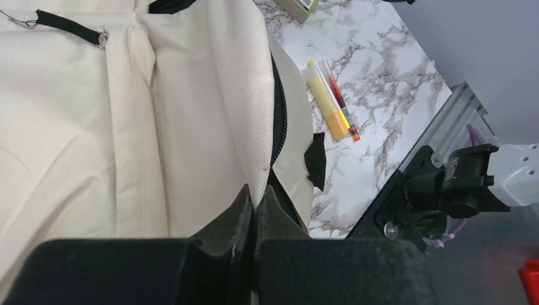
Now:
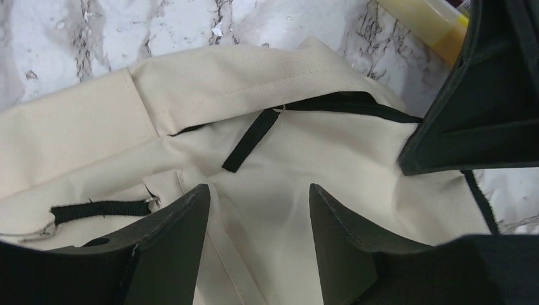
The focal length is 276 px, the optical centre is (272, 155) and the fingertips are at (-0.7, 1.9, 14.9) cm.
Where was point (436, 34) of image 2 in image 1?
[327, 112]
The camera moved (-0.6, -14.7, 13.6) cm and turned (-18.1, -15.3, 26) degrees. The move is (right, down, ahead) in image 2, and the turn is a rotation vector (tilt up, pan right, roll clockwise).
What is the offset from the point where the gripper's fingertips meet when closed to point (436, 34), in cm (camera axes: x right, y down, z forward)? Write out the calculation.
Match in image 1: (327, 112)
Lens distortion: small
Without the rotation = (327, 112) rotated by (18.1, 15.3, -26) degrees = (367, -36)
Shift in y = -36 - 34 = -70 px
Pixels from centre = -36 - 155 = -191 px
Depth = (focal length · move down - pixels from centre · move ahead) / shift = (276 · (-14.7) - (-191) · 13.6) / (-70) = (-4057.2 - (-2597.6)) / (-70) = -1459.6 / (-70) = 20.9 cm
Right of the camera ≈ 12.6 cm
Down from the camera ≈ -9.3 cm
From the fingertips = (right, down, depth) - fingertips = (12.6, -9.3, 20.9) - (-0.7, 1.9, 14.9) = (13.3, -11.2, 6.0) cm
Would closing now pinch that exact spot? no
